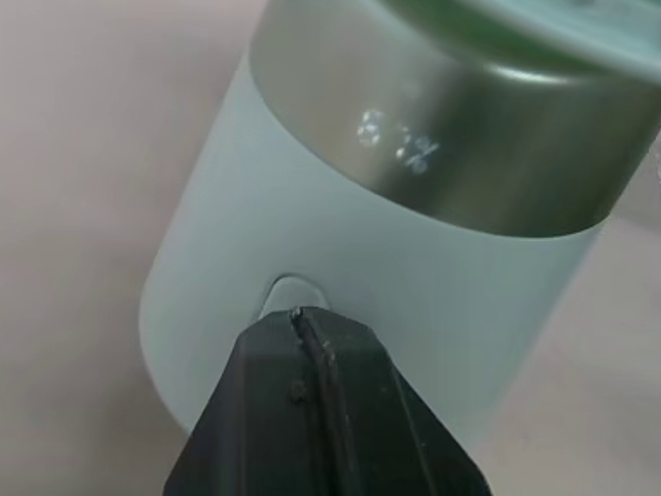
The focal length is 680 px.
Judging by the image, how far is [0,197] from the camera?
193mm

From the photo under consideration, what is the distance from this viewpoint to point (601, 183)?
0.11 metres

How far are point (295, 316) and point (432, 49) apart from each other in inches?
1.56

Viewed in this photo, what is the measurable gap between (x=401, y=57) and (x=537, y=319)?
5.3cm

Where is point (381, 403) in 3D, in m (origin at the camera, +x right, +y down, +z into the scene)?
(0.005, 0.016, 0.069)

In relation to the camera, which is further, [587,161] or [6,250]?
[6,250]

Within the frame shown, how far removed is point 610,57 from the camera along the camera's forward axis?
0.227ft

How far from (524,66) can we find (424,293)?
0.117 ft

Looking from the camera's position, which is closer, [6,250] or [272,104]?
[272,104]

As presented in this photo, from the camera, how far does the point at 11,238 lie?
18.3 cm

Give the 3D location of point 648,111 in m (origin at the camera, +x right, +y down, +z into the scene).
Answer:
(0.045, -0.019, 0.102)

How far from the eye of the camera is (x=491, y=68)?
0.297 ft

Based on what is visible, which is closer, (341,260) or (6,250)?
(341,260)

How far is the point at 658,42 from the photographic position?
0.230ft

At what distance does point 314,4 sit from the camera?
9.9 centimetres

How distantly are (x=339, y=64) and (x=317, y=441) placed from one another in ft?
0.18

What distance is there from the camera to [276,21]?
0.351 feet

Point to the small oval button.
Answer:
(295, 295)
